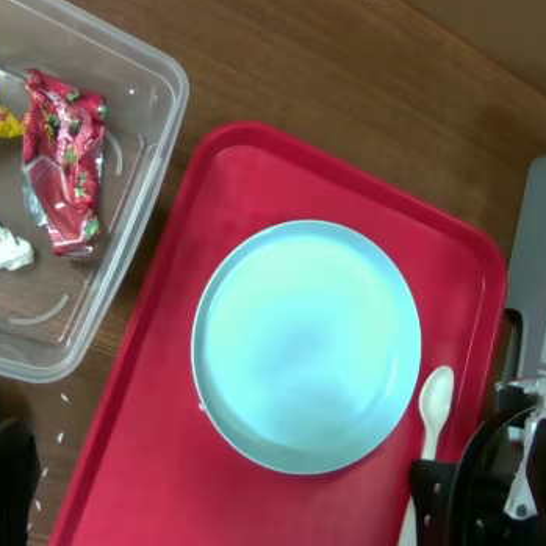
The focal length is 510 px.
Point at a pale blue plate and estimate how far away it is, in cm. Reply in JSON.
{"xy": [305, 329], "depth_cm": 39.3}
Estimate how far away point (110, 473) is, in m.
0.332
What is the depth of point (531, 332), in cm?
43.1
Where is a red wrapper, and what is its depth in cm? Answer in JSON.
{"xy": [64, 118], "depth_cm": 32.9}
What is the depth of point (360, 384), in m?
0.404
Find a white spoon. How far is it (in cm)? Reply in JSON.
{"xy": [437, 388], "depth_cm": 42.3}
